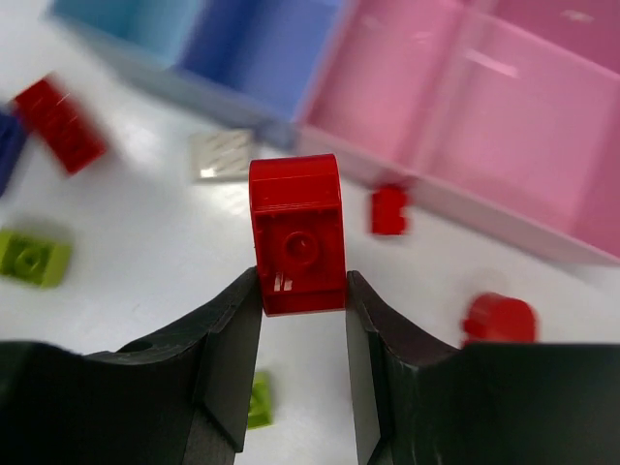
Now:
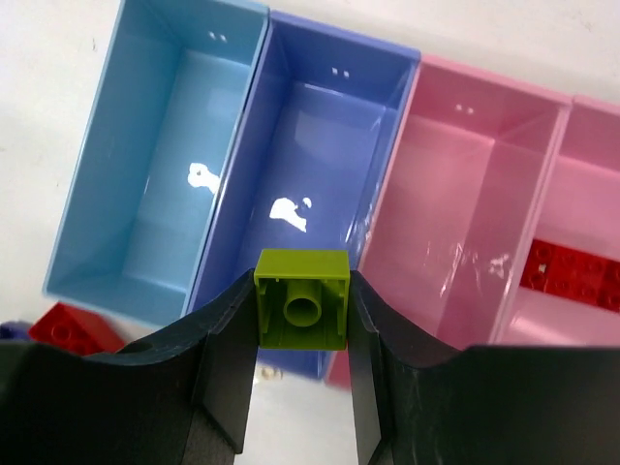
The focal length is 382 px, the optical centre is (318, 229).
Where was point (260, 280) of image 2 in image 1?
on the gripper
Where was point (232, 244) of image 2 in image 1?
[221, 38]
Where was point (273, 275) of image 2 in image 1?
moved
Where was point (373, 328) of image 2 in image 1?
on the gripper
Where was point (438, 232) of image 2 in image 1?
[401, 71]
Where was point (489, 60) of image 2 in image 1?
out of view
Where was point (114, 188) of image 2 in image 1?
out of view
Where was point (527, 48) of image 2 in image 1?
out of view
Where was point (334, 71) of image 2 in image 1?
out of view
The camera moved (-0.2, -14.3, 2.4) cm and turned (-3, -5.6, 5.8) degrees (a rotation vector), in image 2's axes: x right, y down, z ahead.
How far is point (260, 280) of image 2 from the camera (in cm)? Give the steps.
In image 1: it moves with the camera, so can't triangulate
Depth by eye ≈ 13.4 cm
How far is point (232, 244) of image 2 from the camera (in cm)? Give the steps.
In image 1: (221, 38)
Lens distortion: small
With the camera's turn undone = (221, 38) rotated by (3, 5.6, -5.8) degrees = (238, 26)
Disparity in y = 26 − 244 = -218 px
Pixels from centre = 26 − 229 = -203 px
Depth = (focal length × move down − pixels from centre × move ahead) / disparity = (382 × (-14.3) − (-203) × 2.4) / (-218) = (-5462.6 − (-487.2)) / (-218) = -4975.4 / (-218) = 22.8 cm
